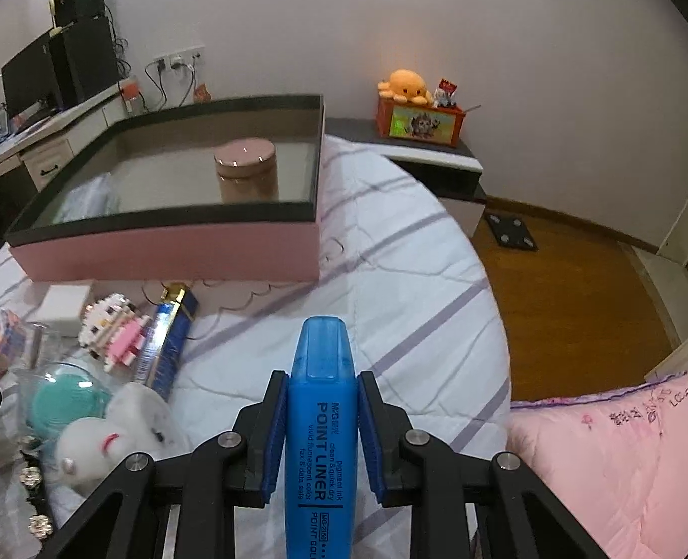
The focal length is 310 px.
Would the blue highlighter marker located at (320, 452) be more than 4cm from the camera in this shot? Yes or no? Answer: Yes.
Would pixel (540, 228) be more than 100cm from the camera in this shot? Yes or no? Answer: Yes.
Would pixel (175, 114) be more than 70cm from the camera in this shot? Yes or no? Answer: No.
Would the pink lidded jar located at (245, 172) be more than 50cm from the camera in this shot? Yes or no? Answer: No.
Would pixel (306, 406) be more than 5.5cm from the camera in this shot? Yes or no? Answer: Yes.
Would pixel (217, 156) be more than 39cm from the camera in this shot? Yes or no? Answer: No.
